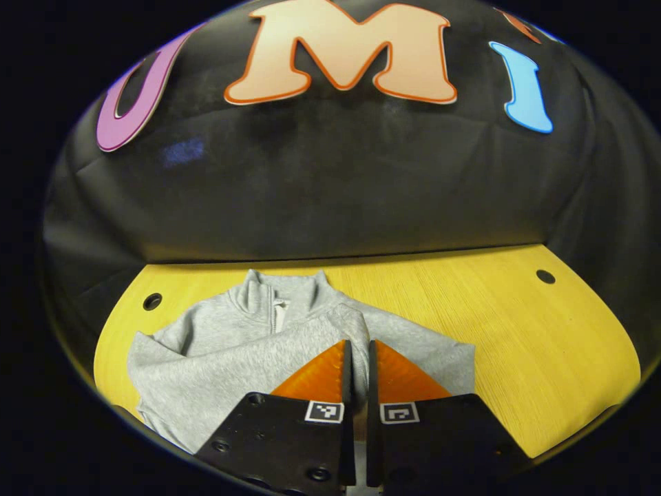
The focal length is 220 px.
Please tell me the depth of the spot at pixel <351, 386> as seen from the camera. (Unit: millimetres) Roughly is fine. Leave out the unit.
89
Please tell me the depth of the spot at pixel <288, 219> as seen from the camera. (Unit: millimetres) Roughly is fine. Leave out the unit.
371
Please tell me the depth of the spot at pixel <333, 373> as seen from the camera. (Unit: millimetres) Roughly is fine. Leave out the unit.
99
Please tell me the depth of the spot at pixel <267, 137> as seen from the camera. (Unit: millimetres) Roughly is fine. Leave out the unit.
292
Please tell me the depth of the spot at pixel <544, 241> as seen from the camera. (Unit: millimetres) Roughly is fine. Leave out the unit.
410
